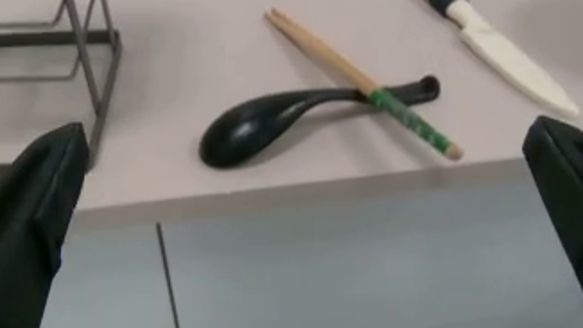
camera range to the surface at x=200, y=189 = 31.6 centimetres
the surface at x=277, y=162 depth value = 33.3 centimetres
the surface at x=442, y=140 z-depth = 30.1 centimetres
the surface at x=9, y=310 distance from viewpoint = 8.7 centimetres
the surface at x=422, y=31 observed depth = 45.8 centimetres
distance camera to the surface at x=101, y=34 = 42.4 centimetres
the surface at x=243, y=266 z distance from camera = 37.2 centimetres
